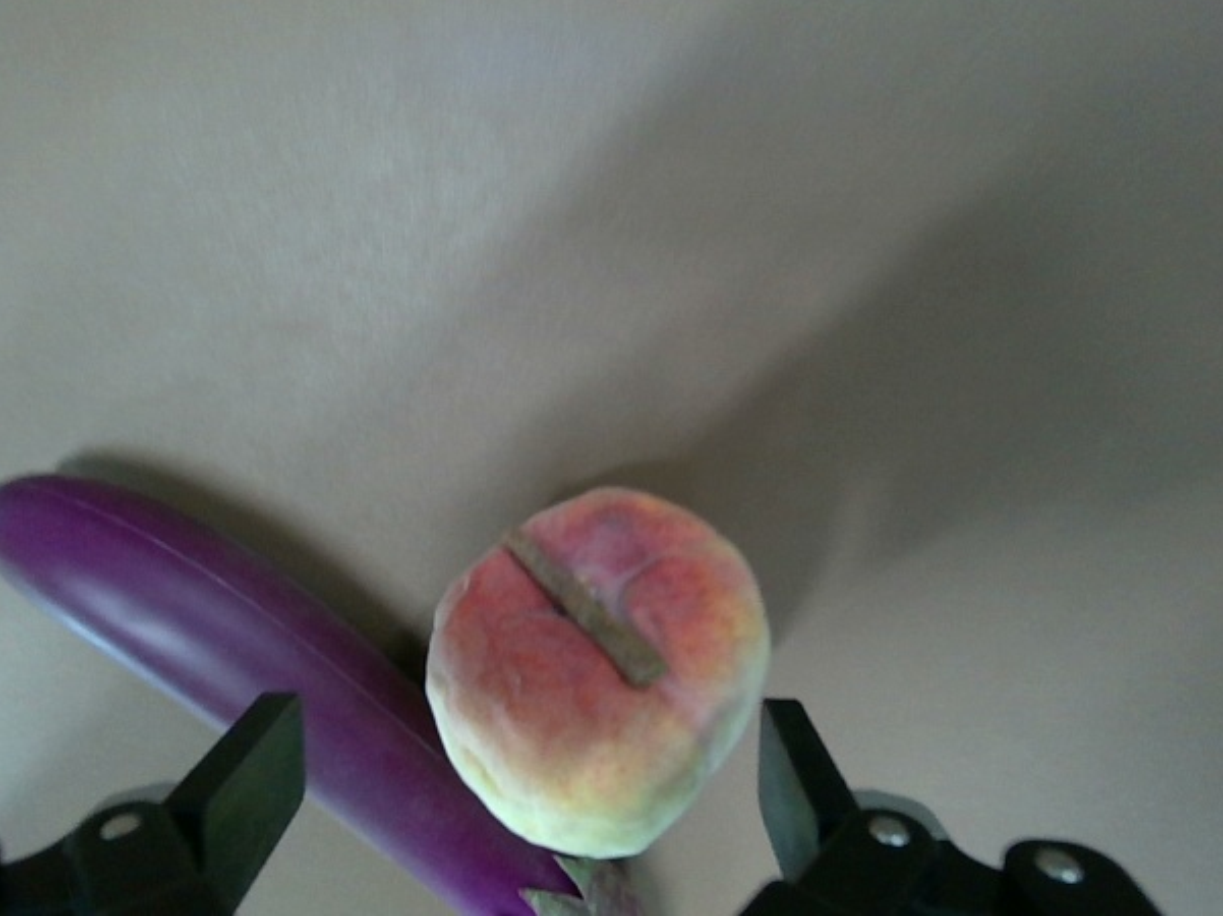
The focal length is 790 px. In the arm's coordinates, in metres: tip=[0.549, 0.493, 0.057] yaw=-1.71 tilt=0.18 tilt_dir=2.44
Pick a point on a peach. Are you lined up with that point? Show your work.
Peach: at (580, 758)
Spot straight below the gripper: (537, 717)
Offset right in the image ≈ 0.011 m
Offset up in the image ≈ 0.006 m, ignoring height (the point only appears below the landing spot because of the viewpoint)
Image right, in the arm's axes = (cos(yaw), sin(yaw)) = (cos(-1.71), sin(-1.71)) = (-0.139, -0.990)
Image up, in the arm's axes = (-sin(yaw), cos(yaw)) = (0.990, -0.139)
Move = offset right * image right + offset up * image up = 0.011 * (-0.139, -0.990) + 0.006 * (0.990, -0.139) = (0.004, -0.012) m
Target = tip + move = (0.549, 0.493) + (0.004, -0.012) = (0.553, 0.481) m
Length of the move = sqrt(0.004^2 + (-0.012)^2) = 0.013 m
Lined up (within 0.02 m)? 0.013 < 0.02, so yes
